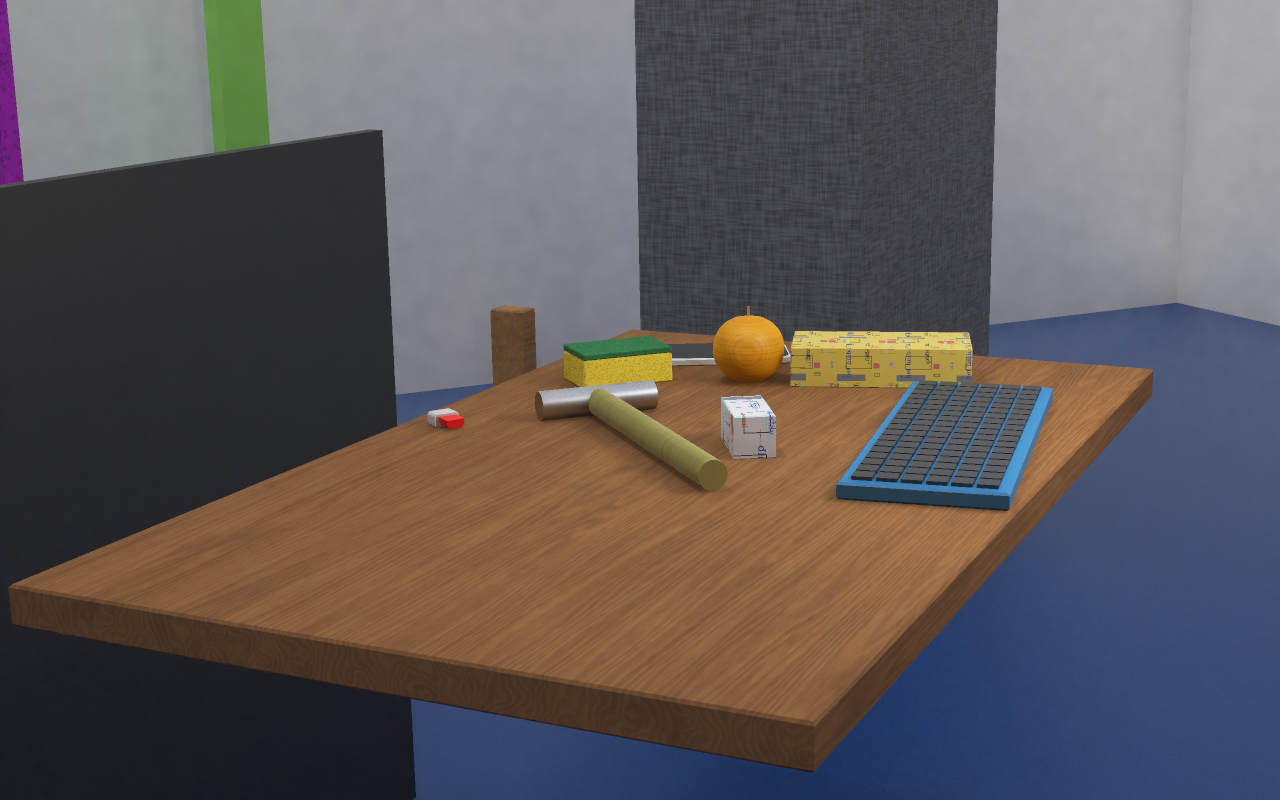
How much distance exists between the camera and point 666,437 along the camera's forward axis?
58.40 inches

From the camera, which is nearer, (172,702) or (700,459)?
(700,459)

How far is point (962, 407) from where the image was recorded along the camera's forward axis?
5.232 ft

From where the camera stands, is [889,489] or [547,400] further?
[547,400]

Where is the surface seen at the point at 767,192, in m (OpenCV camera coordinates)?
(0.226, -0.367, 3.224)

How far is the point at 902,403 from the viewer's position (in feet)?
5.33

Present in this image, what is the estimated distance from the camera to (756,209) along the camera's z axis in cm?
324.0

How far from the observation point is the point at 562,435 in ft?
5.22

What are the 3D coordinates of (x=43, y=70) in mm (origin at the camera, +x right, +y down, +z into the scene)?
(-1340, -740, 4090)

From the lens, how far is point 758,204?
10.619 ft

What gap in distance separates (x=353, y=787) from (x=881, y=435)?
1.01m

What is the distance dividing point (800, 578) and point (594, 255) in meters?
3.60

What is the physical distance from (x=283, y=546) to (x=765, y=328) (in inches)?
24.30

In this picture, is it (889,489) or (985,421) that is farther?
(985,421)

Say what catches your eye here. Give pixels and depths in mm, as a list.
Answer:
- sponge (617, 361): 1765 mm

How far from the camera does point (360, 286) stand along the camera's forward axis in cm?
214.5

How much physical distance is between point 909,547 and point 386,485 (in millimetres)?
430

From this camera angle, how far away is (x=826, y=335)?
1804mm
